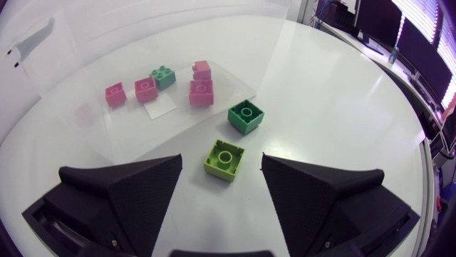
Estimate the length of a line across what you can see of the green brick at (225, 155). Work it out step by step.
Actual size ~ 3.4 cm
Endpoints: (217, 176), (230, 144)
Size in the image = sqrt((230 - 217)**2 + (176 - 144)**2) = 35 px
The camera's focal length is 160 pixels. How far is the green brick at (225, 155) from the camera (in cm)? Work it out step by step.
Distance = focal length * actual size / size in the image = 160 * 3.4 / 35 = 15.5 cm
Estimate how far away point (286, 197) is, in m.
0.070
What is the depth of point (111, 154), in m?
0.134
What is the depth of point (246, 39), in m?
0.143
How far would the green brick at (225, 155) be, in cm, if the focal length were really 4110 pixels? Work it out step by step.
Distance = focal length * actual size / size in the image = 4110 * 3.4 / 35 = 399.3 cm
